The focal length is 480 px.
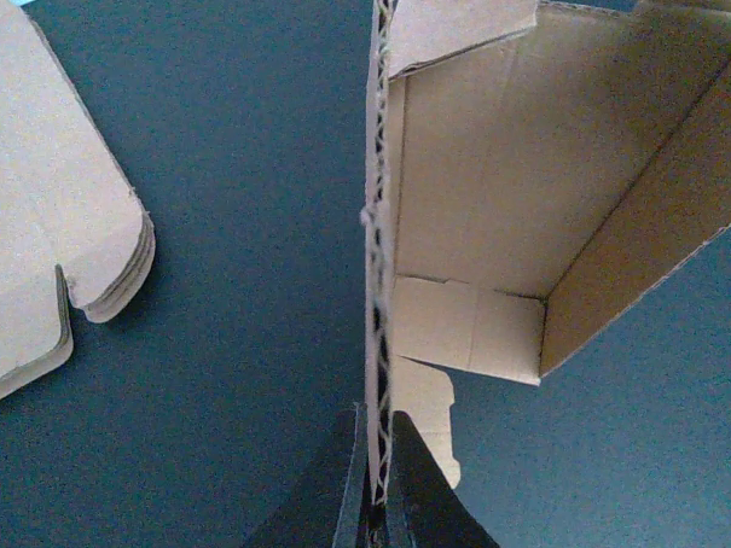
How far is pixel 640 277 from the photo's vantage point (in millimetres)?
157

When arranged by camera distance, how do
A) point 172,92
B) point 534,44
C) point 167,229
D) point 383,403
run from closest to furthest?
point 383,403, point 534,44, point 167,229, point 172,92

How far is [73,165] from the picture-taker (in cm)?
32.1

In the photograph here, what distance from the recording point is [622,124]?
14.6cm

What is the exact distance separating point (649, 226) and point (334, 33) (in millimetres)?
322

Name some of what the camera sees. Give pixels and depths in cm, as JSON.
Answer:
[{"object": "paper box", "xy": [514, 196], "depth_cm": 18.7}]

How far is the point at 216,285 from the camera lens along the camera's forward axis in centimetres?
29.0

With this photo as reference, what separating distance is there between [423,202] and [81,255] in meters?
0.217

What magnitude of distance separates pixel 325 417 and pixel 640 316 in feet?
0.615

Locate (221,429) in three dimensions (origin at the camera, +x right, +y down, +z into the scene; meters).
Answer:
(-0.076, 0.082, 0.252)

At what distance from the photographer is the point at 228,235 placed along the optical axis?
1.003ft

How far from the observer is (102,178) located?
0.314 m

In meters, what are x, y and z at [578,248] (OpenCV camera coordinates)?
(0.095, -0.012, 0.209)

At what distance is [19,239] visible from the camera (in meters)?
0.299

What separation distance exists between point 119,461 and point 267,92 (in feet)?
0.883

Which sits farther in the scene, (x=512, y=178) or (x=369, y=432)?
(x=512, y=178)

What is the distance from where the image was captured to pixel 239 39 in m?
0.392
